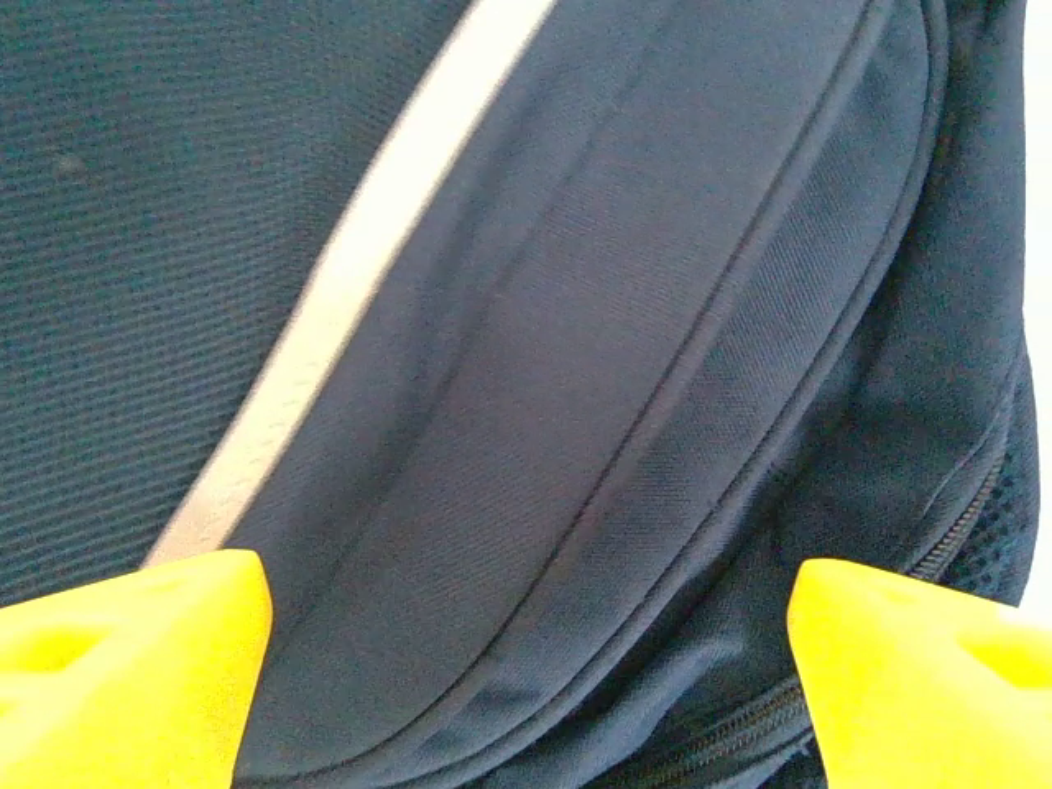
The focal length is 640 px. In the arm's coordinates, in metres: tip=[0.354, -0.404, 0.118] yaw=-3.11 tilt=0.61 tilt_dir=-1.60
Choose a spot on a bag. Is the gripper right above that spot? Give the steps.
Bag: at (669, 270)
Spot straight below the gripper: (526, 579)
Error right in the image ≈ 0.024 m
Error up in the image ≈ 0.051 m
Image right, in the arm's axes = (cos(yaw), sin(yaw)) = (cos(-3.11), sin(-3.11)) = (-1.000, -0.032)
Image up, in the arm's axes = (-sin(yaw), cos(yaw)) = (0.032, -1.000)
Move = error right · image right + error up · image up = 0.024 · (-1.000, -0.032) + 0.051 · (0.032, -1.000) = (-0.022, -0.052) m
Target = tip + move = (0.354, -0.404) + (-0.022, -0.052) = (0.332, -0.456) m
Distance to move = √((-0.022)² + (-0.052)²) = 0.056 m
Lined up (within 0.02 m)? 0.056 ≥ 0.02, so no
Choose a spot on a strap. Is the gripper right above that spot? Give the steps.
Strap: at (439, 119)
Spot straight below the gripper: (526, 579)
Error right in the image ≈ -0.015 m
Error up in the image ≈ 0.074 m
Image right, in the arm's axes = (cos(yaw), sin(yaw)) = (cos(-3.11), sin(-3.11)) = (-1.000, -0.032)
Image up, in the arm's axes = (-sin(yaw), cos(yaw)) = (0.032, -1.000)
Move = error right · image right + error up · image up = -0.015 · (-1.000, -0.032) + 0.074 · (0.032, -1.000) = (0.017, -0.074) m
Target = tip + move = (0.354, -0.404) + (0.017, -0.074) = (0.371, -0.478) m
Distance to move = √(0.017² + (-0.074)²) = 0.076 m
Lined up (within 0.02 m)? 0.076 ≥ 0.02, so no
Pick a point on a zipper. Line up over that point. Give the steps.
Zipper: at (779, 707)
Spot straight below the gripper: (526, 579)
Error right in the image ≈ 0.055 m
Error up in the image ≈ -0.032 m
Image right, in the arm's axes = (cos(yaw), sin(yaw)) = (cos(-3.11), sin(-3.11)) = (-1.000, -0.032)
Image up, in the arm's axes = (-sin(yaw), cos(yaw)) = (0.032, -1.000)
Move = error right · image right + error up · image up = 0.055 · (-1.000, -0.032) + (-0.032) · (0.032, -1.000) = (-0.056, 0.030) m
Target = tip + move = (0.354, -0.404) + (-0.056, 0.030) = (0.298, -0.374) m
Distance to move = √((-0.056)² + 0.030²) = 0.064 m
Lined up already (within 0.02 m)? 0.064 ≥ 0.02, so no
